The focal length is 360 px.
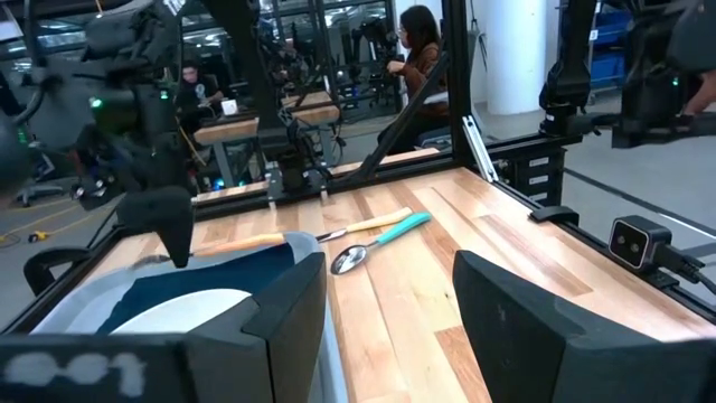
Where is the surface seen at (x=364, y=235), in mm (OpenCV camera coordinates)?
(6, 47, 572)

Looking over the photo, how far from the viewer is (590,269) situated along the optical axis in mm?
410

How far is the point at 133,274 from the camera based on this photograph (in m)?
0.55

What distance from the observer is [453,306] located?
393 millimetres

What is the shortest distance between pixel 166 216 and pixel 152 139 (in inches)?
3.53

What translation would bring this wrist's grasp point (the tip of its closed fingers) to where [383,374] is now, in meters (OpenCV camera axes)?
(0.010, 0.133, 0.216)

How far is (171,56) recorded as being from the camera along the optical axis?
38.5 centimetres

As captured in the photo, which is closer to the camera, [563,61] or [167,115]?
[167,115]

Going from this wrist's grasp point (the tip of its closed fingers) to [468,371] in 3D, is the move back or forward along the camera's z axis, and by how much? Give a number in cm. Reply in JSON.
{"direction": "forward", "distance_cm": 20.5}

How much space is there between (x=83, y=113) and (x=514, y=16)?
13.962 ft

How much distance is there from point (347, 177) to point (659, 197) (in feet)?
7.91

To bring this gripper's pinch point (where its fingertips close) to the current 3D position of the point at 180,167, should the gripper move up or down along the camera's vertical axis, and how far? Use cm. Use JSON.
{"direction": "up", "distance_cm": 6.2}

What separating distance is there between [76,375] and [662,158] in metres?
3.63

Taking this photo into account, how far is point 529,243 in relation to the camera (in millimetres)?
477

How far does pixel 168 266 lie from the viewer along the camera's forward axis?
0.55 meters

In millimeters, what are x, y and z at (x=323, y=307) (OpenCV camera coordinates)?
(-10, 28, 99)

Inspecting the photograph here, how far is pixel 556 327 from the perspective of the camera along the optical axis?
0.06 m

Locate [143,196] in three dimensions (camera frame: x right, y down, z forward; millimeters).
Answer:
(-207, -9, 343)

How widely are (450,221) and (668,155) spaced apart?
3.22 m

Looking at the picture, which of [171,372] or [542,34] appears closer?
[171,372]

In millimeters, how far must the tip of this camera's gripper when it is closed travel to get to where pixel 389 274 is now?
363

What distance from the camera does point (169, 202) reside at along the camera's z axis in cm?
35.3

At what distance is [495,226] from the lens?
1.745ft

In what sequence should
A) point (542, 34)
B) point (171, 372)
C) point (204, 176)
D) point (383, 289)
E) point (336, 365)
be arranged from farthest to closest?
1. point (542, 34)
2. point (204, 176)
3. point (383, 289)
4. point (336, 365)
5. point (171, 372)

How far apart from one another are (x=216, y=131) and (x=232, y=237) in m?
1.51

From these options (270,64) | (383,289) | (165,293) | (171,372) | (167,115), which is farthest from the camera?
(270,64)

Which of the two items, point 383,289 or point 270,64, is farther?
point 270,64
